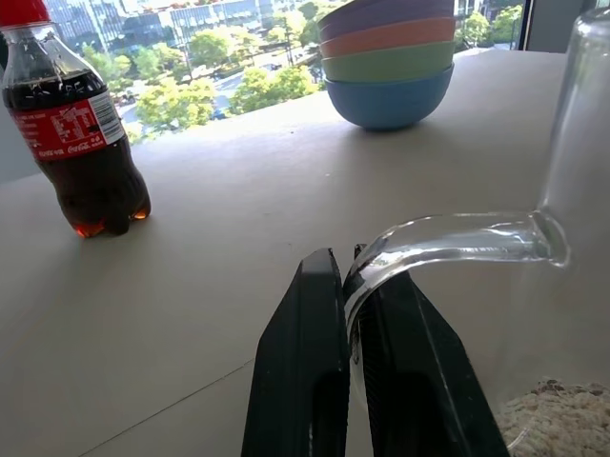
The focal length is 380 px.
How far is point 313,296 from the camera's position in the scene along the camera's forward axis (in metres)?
0.072

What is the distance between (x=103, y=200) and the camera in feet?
0.869

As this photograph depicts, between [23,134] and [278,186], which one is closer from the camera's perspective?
[23,134]

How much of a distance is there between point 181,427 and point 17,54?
23.5 cm

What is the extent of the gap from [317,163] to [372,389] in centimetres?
28.6

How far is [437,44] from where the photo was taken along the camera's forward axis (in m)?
0.336

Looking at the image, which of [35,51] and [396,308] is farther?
[35,51]

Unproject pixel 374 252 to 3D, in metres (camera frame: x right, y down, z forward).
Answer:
(0.015, 0.005, 0.085)

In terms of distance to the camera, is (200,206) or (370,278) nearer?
(370,278)

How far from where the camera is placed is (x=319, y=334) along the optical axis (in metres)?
0.065

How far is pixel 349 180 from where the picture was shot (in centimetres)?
30.5

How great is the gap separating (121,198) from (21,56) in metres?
0.102

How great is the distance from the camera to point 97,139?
9.59 inches

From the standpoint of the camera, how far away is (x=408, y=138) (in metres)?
0.369

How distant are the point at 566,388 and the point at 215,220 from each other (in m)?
0.224

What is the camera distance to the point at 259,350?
6.6 cm

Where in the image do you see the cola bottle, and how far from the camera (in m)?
(71, 142), 0.236 m

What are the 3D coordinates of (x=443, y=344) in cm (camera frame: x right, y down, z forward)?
(2.4, 2.0, 6.5)
